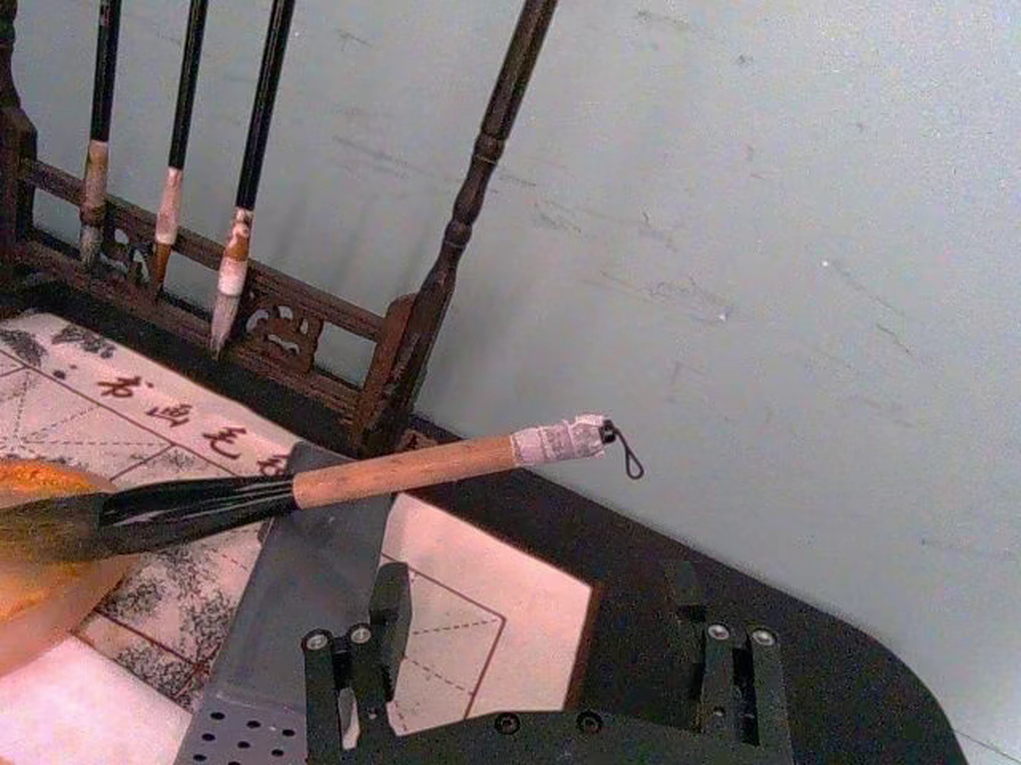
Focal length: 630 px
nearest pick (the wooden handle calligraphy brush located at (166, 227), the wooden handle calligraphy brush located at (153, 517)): The wooden handle calligraphy brush located at (153, 517).
